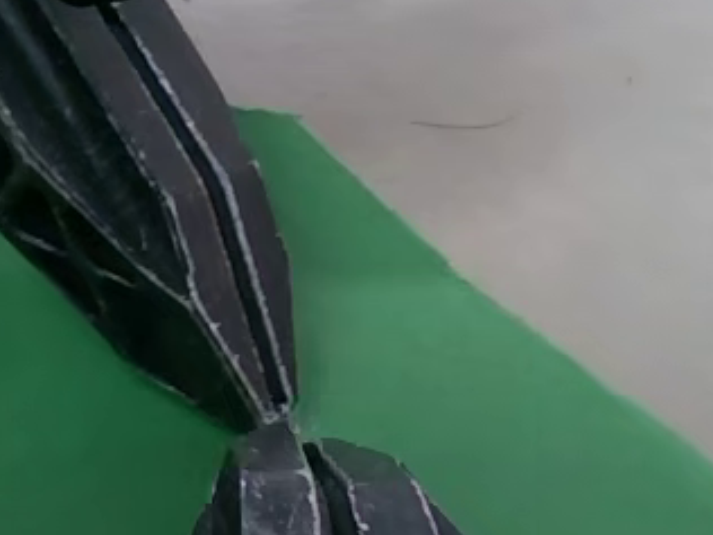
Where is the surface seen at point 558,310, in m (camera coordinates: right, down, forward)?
(0.028, 0.006, 0.128)

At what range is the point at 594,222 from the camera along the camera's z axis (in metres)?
0.144

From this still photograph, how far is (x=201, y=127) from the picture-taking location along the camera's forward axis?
0.352 feet

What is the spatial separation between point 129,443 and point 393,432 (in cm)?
3.3

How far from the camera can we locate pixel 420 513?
7.6 cm

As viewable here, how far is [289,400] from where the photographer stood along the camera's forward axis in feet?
0.340

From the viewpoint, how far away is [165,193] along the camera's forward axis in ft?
0.320

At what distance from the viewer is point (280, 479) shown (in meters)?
0.076

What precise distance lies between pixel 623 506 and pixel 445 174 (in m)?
0.064

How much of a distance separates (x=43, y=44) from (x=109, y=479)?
2.00 inches

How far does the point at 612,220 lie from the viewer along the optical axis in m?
0.145

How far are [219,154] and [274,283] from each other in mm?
17

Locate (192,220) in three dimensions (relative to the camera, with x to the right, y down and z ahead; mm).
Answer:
(-19, -5, 99)

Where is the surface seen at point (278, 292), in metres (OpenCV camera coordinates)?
(-0.009, 0.003, 0.105)

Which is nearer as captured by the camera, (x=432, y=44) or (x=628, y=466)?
(x=628, y=466)

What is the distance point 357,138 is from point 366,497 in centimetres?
8.5

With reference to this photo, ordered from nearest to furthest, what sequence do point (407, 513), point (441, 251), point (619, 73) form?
point (407, 513)
point (441, 251)
point (619, 73)

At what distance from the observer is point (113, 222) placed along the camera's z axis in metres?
0.099

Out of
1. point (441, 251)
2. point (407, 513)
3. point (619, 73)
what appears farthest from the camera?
point (619, 73)

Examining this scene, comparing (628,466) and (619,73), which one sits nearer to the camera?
(628,466)

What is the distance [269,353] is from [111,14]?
4.5cm

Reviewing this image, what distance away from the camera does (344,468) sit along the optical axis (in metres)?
0.082

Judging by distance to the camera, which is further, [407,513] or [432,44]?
[432,44]
